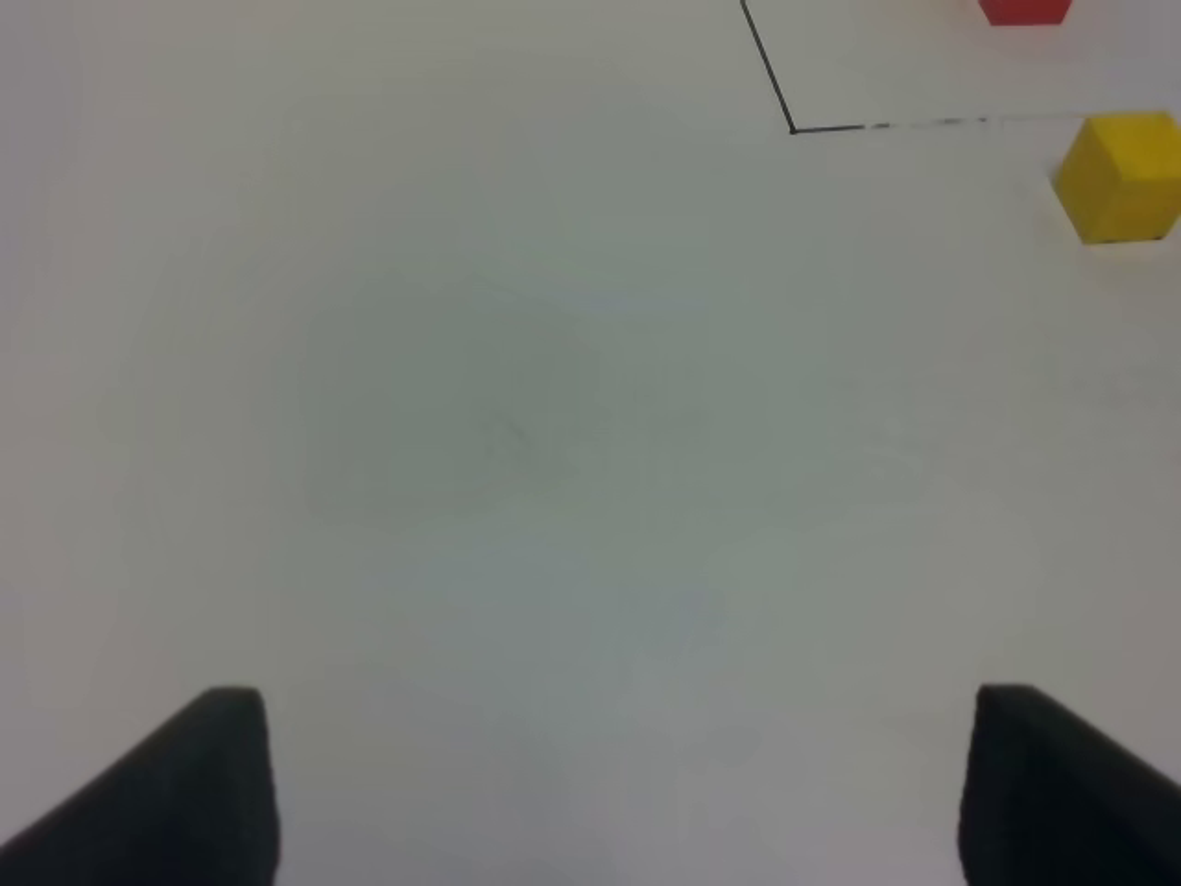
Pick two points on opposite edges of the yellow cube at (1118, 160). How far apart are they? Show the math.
Actual size ≈ 5.3 cm
Edge pixels: (1118, 115), (1118, 240)
Size in the image = 240 − 115 = 125 px
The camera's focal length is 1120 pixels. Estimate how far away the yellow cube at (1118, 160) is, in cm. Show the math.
Distance = focal length × actual size ÷ size in the image = 1120 × 5.3 ÷ 125 = 47.5 cm
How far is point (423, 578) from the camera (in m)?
0.375
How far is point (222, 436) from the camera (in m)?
0.402
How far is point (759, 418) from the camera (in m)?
0.425
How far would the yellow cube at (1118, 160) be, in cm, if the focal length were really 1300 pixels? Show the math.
Distance = focal length × actual size ÷ size in the image = 1300 × 5.3 ÷ 125 = 55.1 cm
